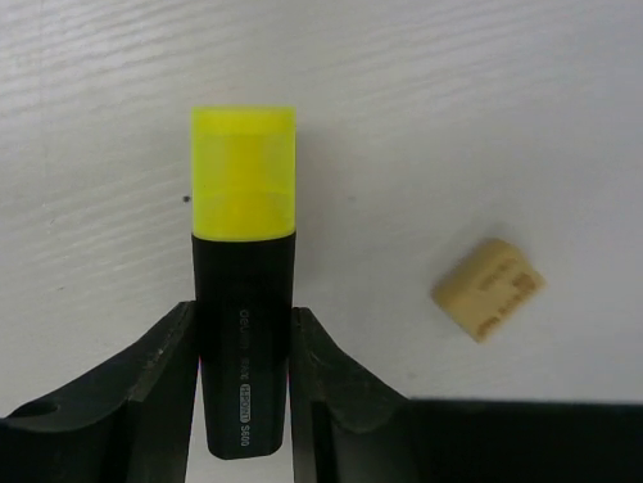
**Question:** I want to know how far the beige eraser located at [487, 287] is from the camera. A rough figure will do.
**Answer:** 17 cm

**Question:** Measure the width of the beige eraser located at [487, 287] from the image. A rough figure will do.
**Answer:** 3 cm

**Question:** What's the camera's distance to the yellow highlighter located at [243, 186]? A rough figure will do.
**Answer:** 12 cm

